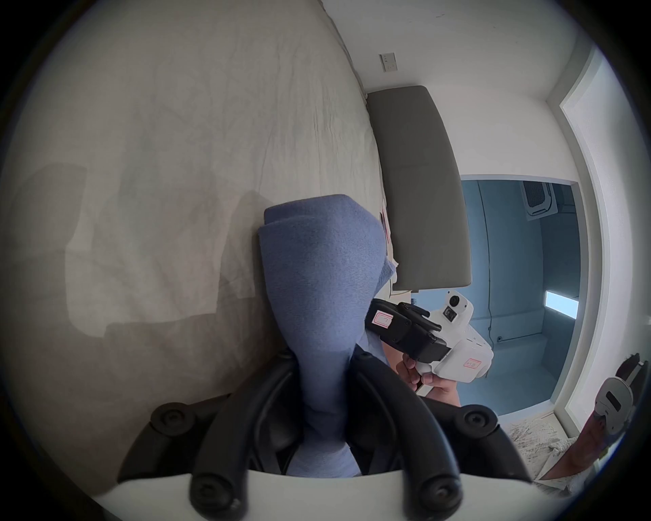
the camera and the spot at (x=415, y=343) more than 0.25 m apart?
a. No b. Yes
a.
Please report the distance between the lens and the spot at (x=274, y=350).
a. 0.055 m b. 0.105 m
b.
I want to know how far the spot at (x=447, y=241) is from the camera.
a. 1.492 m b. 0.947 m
b.
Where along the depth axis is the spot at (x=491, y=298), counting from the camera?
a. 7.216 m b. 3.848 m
b.
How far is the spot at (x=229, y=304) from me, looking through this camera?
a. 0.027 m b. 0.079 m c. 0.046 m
b.
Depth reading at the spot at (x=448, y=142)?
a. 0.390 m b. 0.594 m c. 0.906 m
c.
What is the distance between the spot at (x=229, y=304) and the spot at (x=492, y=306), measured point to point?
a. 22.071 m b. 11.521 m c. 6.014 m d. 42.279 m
c.
